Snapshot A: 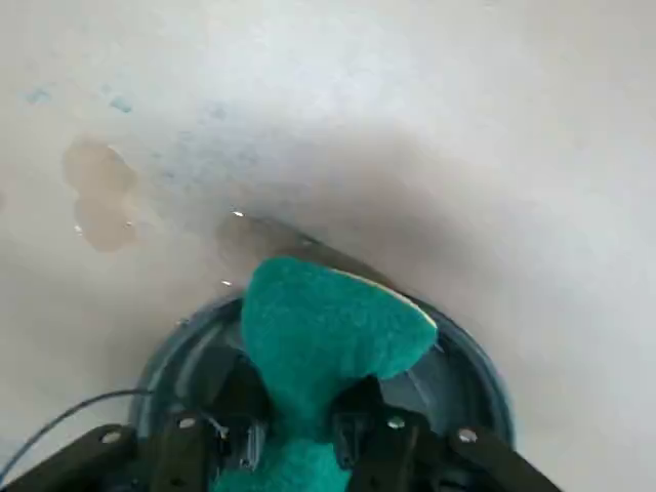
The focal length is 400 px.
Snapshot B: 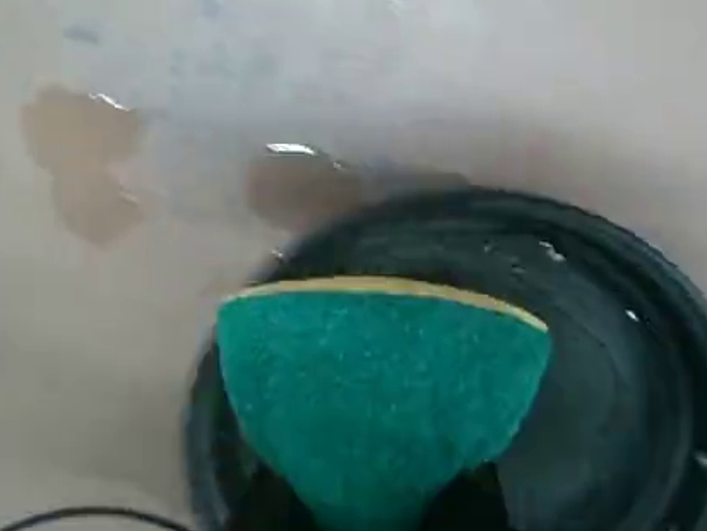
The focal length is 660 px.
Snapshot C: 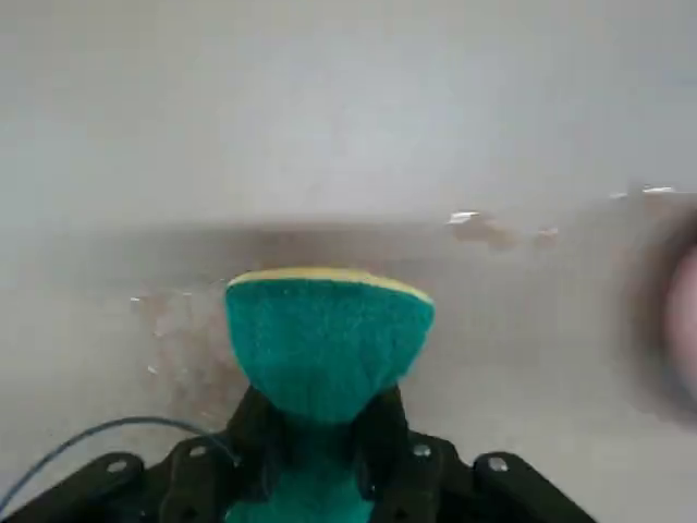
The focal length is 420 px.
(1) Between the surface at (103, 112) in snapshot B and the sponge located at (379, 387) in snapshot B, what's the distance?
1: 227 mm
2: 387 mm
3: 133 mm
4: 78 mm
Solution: 3
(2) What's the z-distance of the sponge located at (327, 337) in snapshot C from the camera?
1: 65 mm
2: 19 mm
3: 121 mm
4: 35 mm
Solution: 3
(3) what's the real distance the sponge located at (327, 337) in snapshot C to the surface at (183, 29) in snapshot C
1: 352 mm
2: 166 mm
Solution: 2
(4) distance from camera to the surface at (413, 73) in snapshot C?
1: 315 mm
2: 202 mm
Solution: 2
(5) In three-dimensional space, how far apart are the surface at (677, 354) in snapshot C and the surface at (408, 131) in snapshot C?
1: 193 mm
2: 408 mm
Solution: 1
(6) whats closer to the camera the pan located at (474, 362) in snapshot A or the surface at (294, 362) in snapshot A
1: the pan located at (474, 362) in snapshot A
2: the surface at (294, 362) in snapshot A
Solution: 2
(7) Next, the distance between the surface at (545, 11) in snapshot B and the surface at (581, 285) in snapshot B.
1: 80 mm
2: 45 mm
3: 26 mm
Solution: 1
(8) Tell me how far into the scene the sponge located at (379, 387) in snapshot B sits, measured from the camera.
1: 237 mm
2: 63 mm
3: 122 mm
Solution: 3
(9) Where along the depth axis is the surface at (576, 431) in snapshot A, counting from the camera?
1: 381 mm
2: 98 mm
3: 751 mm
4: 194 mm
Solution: 4
